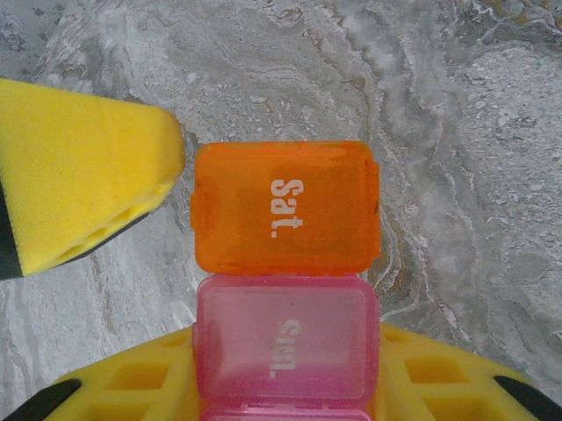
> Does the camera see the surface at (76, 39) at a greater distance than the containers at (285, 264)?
Yes.
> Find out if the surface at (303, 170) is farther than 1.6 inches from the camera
Yes.
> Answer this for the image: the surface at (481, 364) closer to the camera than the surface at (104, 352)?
Yes.
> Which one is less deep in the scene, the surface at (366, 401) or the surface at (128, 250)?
The surface at (366, 401).
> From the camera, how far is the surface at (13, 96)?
3.2 inches.
